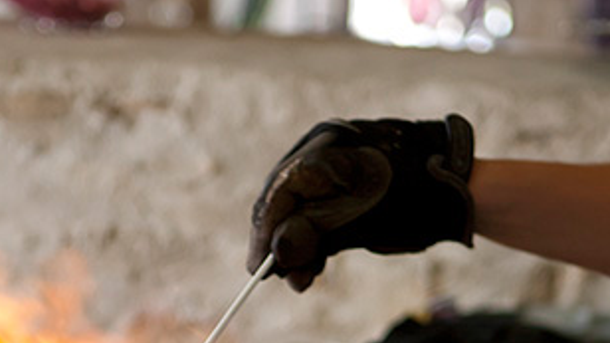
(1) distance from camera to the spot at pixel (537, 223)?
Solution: Approximately 144.4 cm.
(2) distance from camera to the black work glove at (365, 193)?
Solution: Approximately 133.7 cm.
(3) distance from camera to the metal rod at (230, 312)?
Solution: Approximately 122.8 cm.
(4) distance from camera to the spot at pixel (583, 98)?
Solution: Approximately 200.1 cm.
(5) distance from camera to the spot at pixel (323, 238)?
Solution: Approximately 131.7 cm.
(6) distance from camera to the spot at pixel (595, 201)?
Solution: Approximately 145.0 cm.
